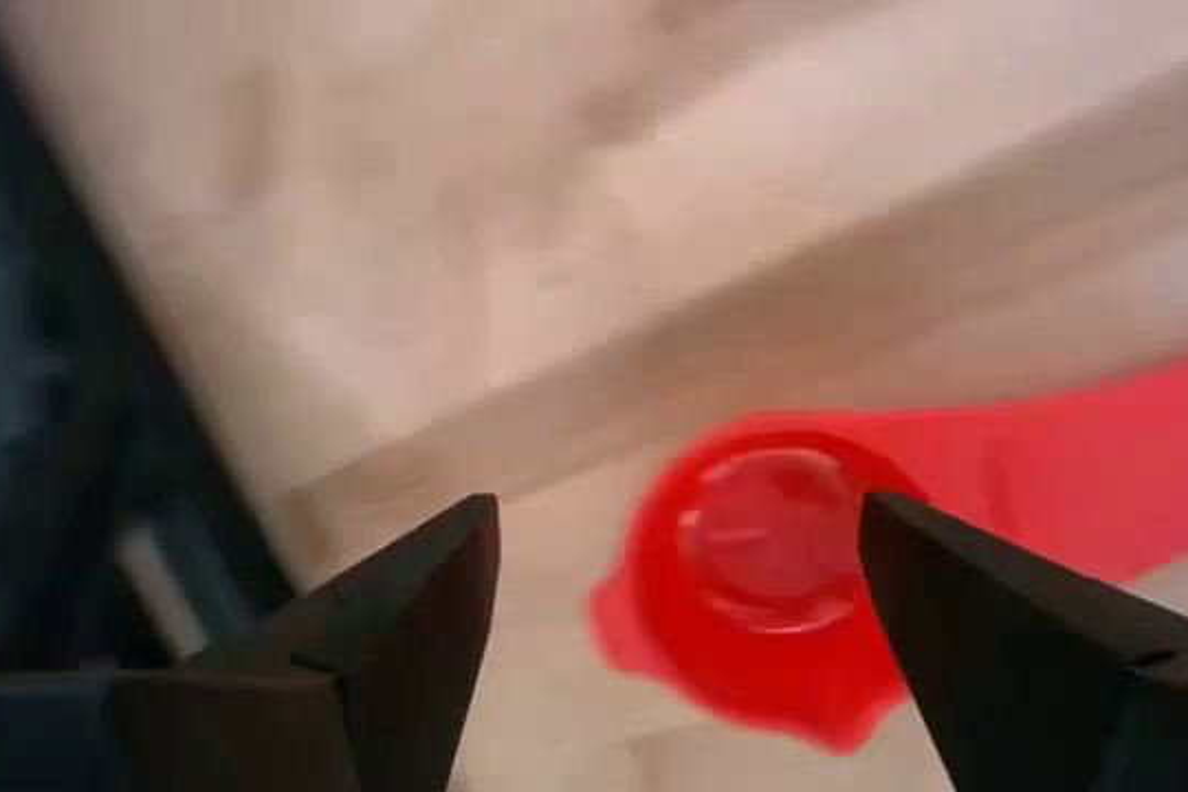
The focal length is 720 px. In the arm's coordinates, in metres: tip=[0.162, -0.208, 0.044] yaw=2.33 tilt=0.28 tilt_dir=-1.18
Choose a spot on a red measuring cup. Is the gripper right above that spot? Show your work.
Red measuring cup: pixel (766, 570)
Going straight down, the gripper lands at: (717, 438)
Gap right in the image ≈ 0.012 m
Gap up in the image ≈ -0.027 m
Image right, in the arm's axes = (cos(yaw), sin(yaw)) = (cos(2.33), sin(2.33)) = (-0.688, 0.725)
Image up, in the arm's axes = (-sin(yaw), cos(yaw)) = (-0.725, -0.688)
Move = gap right × image right + gap up × image up = 0.012 × (-0.688, 0.725) + (-0.027) × (-0.725, -0.688) = (0.011, 0.027) m
Target = tip + move = (0.162, -0.208) + (0.011, 0.027) = (0.173, -0.181) m
Distance to move = √(0.011² + 0.027²) = 0.029 m
Lined up (within 0.02 m)? 0.029 ≥ 0.02, so no
